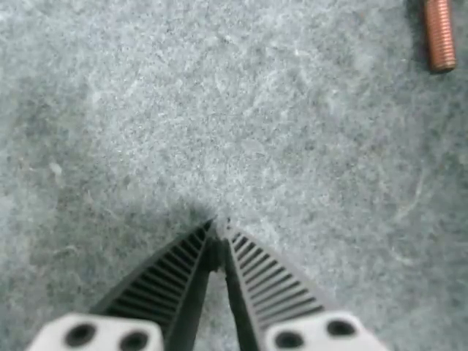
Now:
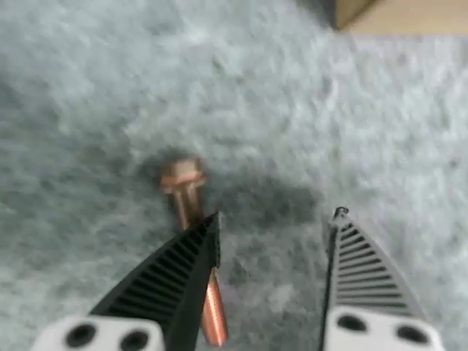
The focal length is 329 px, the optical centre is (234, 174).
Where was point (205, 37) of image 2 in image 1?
out of view
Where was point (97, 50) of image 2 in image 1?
out of view
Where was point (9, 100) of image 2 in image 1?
out of view
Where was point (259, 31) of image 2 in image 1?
out of view
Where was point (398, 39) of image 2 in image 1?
out of view
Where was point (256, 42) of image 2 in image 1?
out of view
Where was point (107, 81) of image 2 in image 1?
out of view
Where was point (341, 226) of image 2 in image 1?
on the gripper
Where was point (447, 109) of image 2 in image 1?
out of view
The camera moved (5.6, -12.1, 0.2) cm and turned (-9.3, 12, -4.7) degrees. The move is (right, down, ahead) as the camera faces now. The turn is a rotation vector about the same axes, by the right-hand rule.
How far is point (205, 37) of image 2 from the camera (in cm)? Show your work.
Same point in image 1: out of view, so can't triangulate
Depth: about 12.3 cm
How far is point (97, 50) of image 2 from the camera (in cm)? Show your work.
Same point in image 1: out of view, so can't triangulate
Depth: about 12.0 cm
